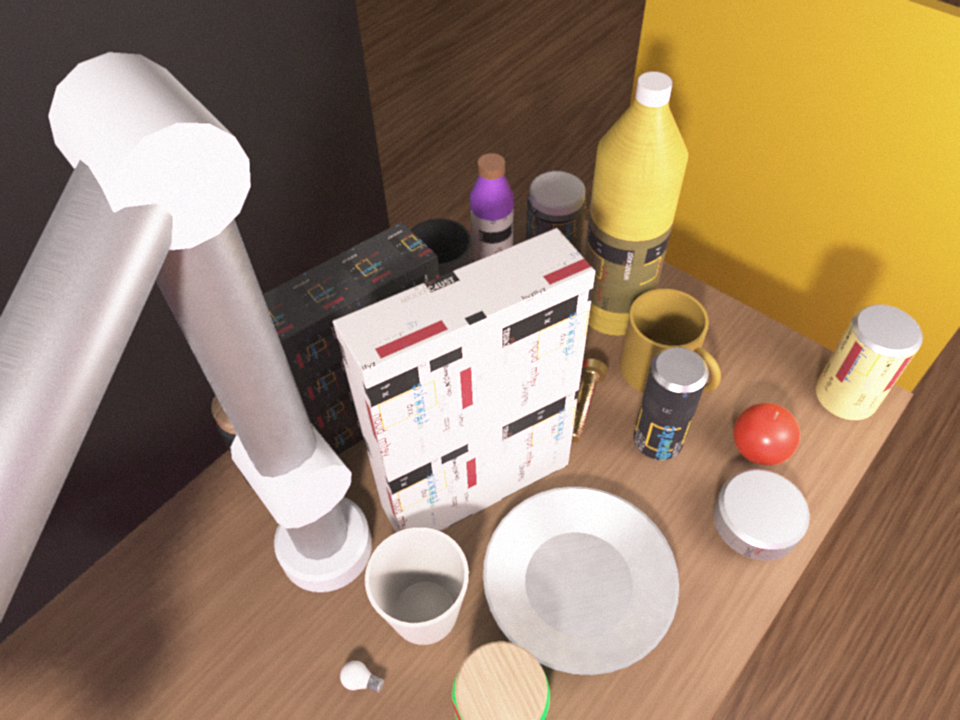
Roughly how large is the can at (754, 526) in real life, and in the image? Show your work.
Real size ≈ 8.7 cm
Edges: (741, 554), (780, 476)
Apparent size = √((780 − 741)² + (554 − 476)²) = 87 px
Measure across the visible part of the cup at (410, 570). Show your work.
Real size ≈ 9.2 cm
Edges: (382, 542), (456, 616)
Apparent size = √((456 − 382)² + (616 − 542)²) = 105 px
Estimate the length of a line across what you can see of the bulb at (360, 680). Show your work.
Real size ≈ 3.3 cm
Edges: (344, 667), (374, 691)
Apparent size = √((374 − 344)² + (691 − 667)²) = 38 px
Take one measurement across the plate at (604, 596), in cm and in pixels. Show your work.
Real size ≈ 17.9 cm
Edges: (501, 521), (661, 638)
Apparent size = √((661 − 501)² + (638 − 521)²) = 198 px
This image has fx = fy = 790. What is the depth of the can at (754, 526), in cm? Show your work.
Depth = focal length × real size / apparent size = 790 × 8.7 / 87 = 79.0 cm
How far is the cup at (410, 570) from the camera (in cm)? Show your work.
Depth = focal length × real size / apparent size = 790 × 9.2 / 105 = 69.2 cm
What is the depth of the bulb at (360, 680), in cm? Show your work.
Depth = focal length × real size / apparent size = 790 × 3.3 / 38 = 68.6 cm
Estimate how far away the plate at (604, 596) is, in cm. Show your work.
Depth = focal length × real size / apparent size = 790 × 17.9 / 198 = 71.4 cm
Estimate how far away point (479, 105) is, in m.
2.252
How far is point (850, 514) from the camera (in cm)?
146.9
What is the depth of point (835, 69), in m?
0.969
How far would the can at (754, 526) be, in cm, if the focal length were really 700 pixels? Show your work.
Depth = focal length × real size / apparent size = 700 × 8.7 / 87 = 70.0 cm
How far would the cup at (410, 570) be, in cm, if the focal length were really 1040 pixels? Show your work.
Depth = focal length × real size / apparent size = 1040 × 9.2 / 105 = 91.1 cm
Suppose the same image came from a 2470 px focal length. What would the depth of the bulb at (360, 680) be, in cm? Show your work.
Depth = focal length × real size / apparent size = 2470 × 3.3 / 38 = 214.5 cm
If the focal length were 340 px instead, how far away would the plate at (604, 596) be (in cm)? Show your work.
Depth = focal length × real size / apparent size = 340 × 17.9 / 198 = 30.7 cm
